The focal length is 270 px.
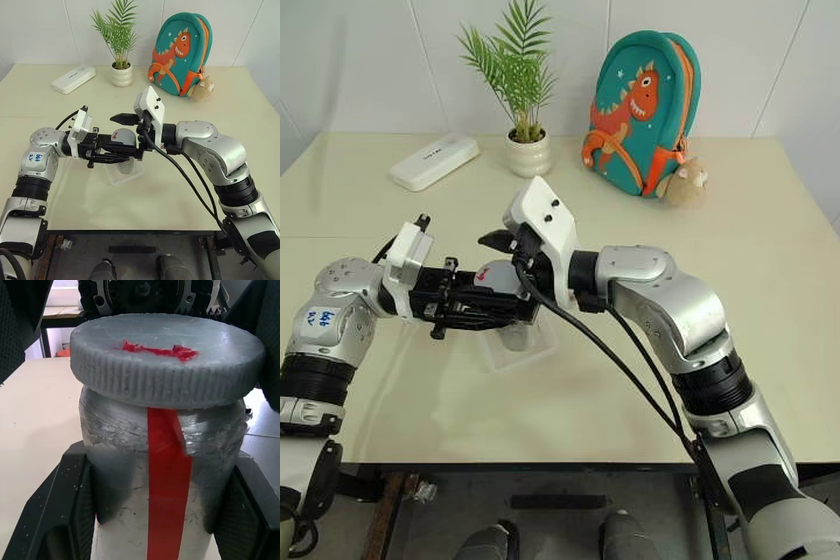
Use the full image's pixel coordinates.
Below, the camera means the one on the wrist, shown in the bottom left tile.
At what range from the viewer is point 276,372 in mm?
64

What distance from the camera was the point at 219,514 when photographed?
80 millimetres

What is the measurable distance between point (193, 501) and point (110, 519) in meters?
0.03

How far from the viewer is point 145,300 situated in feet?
0.36

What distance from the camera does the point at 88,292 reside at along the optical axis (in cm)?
11.1

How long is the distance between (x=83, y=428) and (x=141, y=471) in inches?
0.78

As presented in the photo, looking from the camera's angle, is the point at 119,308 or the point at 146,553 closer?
the point at 146,553

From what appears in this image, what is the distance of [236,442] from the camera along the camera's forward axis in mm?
65

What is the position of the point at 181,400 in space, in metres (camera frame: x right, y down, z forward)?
(0.008, -0.004, 0.054)

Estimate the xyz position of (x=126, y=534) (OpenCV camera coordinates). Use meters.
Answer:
(-0.004, 0.032, 0.073)

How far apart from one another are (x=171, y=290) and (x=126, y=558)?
3.89 inches

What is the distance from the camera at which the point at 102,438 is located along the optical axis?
6.4 cm

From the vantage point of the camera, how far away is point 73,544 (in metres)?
0.06

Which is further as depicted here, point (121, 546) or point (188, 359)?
point (121, 546)

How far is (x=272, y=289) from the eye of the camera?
64 mm

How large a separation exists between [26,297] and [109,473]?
60mm

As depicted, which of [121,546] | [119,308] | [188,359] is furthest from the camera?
[119,308]
